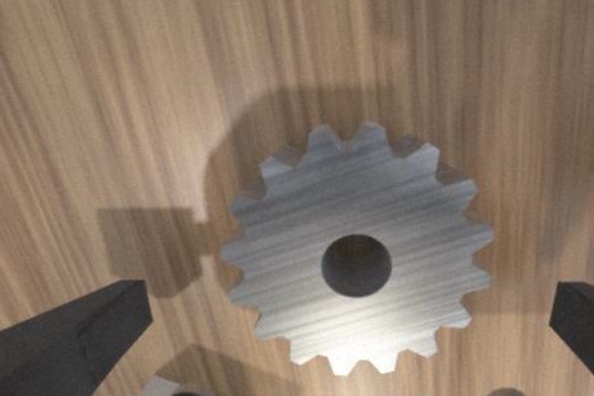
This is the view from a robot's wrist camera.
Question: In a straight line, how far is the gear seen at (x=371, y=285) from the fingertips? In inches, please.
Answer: Approximately 0.5 inches.

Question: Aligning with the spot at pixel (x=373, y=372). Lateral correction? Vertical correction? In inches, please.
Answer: 0.4 inches to the right and 1.3 inches down.

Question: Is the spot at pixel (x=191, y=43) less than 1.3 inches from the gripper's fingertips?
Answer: Nope.

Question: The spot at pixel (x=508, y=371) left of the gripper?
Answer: Nope.

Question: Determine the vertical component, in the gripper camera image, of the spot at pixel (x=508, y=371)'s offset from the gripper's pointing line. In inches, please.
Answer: 1.2 inches down.

